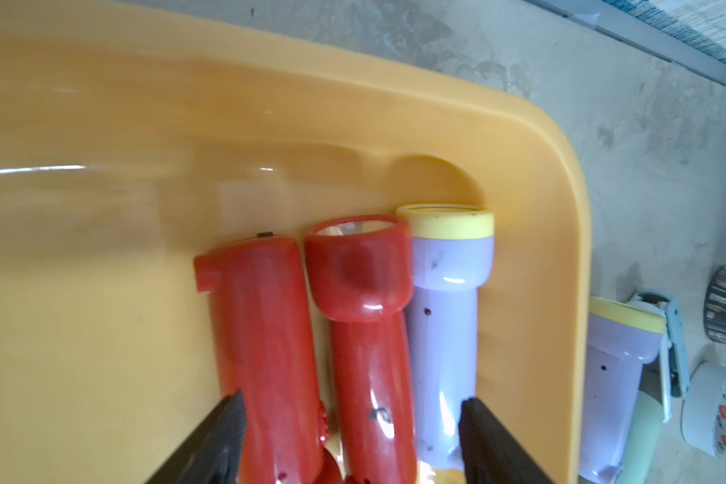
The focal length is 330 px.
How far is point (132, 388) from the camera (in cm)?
12.0
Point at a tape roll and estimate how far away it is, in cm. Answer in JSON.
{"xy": [711, 412], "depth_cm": 34.9}
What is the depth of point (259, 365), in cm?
10.7
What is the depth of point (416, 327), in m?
0.144
